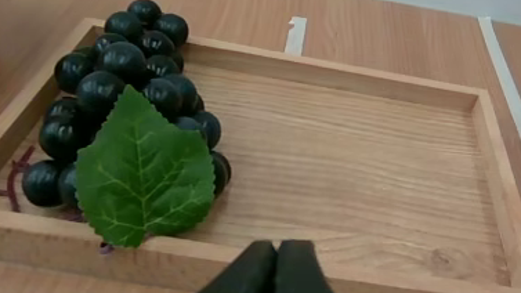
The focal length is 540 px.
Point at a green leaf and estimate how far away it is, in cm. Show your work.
Position in the image: (147, 177)
Endpoints: (103, 238), (181, 130)
Size in the image = sqrt((181 - 103)^2 + (238 - 130)^2) = 133 px
Physical size: about 5.0 cm
Distance = focal length * physical size / size in the image = 540 * 5.0 / 133 = 20.3 cm
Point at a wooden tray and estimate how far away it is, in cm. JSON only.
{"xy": [376, 166], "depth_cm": 30.1}
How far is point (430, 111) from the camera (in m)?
0.350
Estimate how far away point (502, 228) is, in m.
0.276
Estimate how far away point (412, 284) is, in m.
0.227
